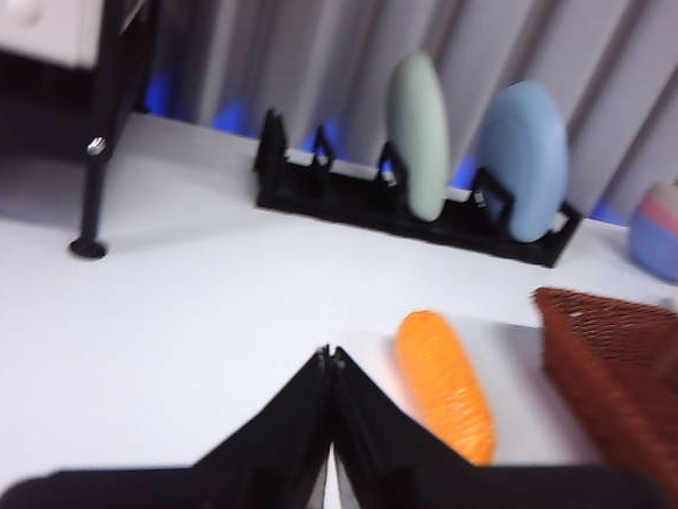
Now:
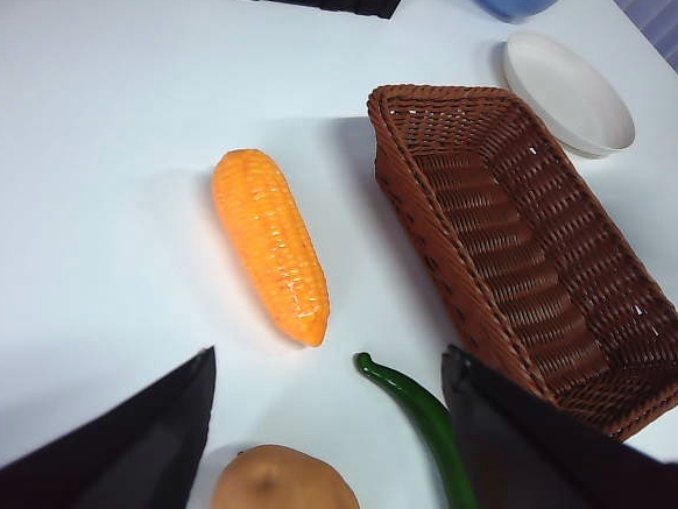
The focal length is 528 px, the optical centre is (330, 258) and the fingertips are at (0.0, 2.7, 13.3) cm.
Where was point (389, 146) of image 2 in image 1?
[555, 324]
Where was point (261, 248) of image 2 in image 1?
[433, 377]
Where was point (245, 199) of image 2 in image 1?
[423, 340]
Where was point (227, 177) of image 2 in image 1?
[410, 326]
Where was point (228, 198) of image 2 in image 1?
[408, 341]
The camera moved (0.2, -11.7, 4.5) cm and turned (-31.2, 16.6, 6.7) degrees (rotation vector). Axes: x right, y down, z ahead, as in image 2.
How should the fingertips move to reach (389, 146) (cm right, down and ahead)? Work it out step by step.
Match in image 1: (555, 324)
Lens distortion: small
With the camera's turn undone = (555, 324) rotated by (31.2, -16.6, -6.7) degrees = (388, 8)
Disparity in y = 8 - 146 = -138 px
Pixels from centre = 8 - 258 = -250 px
Depth = (focal length × move down - pixels from centre × move ahead) / disparity = (528 × (-11.7) - (-250) × 4.5) / (-138) = (-6177.6 - (-1125)) / (-138) = -5052.6 / (-138) = 36.6 cm
Right of the camera = (x - centre x) × depth / focal length = (389 - 330) × 36.6 / 528 = 4.1 cm
Down from the camera = (y - centre y) × depth / focal length = (146 - 258) × 36.6 / 528 = -7.8 cm
Offset = (right, down, depth) - fingertips = (4.1, -7.8, 36.6) - (0.0, 2.7, 13.3) = (4.1, -10.5, 23.3) cm
Between the fingers? no
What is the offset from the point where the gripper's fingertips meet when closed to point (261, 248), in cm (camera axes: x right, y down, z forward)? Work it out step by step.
Match in image 1: (433, 377)
Lens distortion: small
With the camera's turn undone = (433, 377) rotated by (31.2, -16.6, -6.7) degrees = (272, 76)
Disparity in y = 76 - 248 = -172 px
Pixels from centre = 76 - 258 = -182 px
Depth = (focal length × move down - pixels from centre × move ahead) / disparity = (528 × (-11.7) - (-182) × 4.5) / (-172) = (-6177.6 - (-819)) / (-172) = -5358.6 / (-172) = 31.2 cm
Right of the camera = (x - centre x) × depth / focal length = (261 - 330) × 31.2 / 528 = -4.1 cm
Down from the camera = (y - centre y) × depth / focal length = (248 - 258) × 31.2 / 528 = -0.6 cm
Offset = (right, down, depth) - fingertips = (-4.1, -0.6, 31.2) - (0.0, 2.7, 13.3) = (-4.1, -3.3, 17.9) cm
Between the fingers? no
